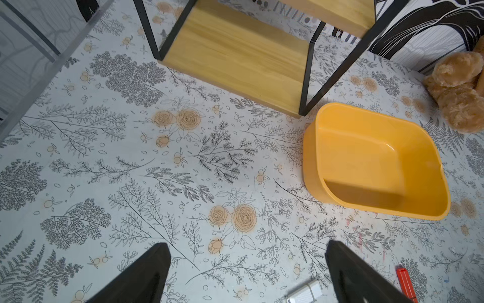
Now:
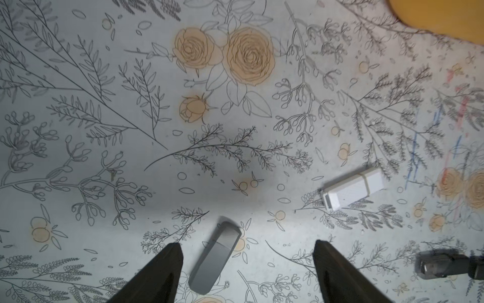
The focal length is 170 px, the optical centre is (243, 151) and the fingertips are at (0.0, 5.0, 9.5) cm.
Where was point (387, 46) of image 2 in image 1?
[311, 208]
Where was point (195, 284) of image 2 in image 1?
out of view
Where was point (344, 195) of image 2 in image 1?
[299, 300]
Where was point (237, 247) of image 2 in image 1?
out of view
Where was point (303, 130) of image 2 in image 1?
[272, 256]
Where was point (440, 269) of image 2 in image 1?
out of view
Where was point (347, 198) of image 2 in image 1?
[301, 302]
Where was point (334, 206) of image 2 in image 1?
out of view
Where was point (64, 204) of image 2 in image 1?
out of view
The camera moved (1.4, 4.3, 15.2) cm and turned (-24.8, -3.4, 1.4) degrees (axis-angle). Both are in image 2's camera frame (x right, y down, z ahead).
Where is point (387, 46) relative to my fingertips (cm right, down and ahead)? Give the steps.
In image 1: (311, 208)
Lens distortion: small, but non-square pixels can throw off triangulation
Estimated depth ≈ 14.2 cm
Right of the camera ≈ 12.1 cm
Down from the camera ≈ -8.2 cm
From the fingertips = (right, down, depth) − fingertips = (12.1, -8.2, 14.2) − (0.0, 5.0, 9.5) = (12.1, -13.2, 4.7) cm
Would closing now pinch that exact spot? no
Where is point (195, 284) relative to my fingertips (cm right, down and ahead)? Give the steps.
In image 1: out of view, so can't triangulate
Estimated depth ≈ 13.1 cm
Right of the camera ≈ -3.7 cm
Down from the camera ≈ 9.6 cm
From the fingertips = (right, down, depth) − fingertips = (-3.7, 9.6, 13.1) − (0.0, 5.0, 9.5) = (-3.7, 4.6, 3.6) cm
Would closing now pinch that exact spot? no
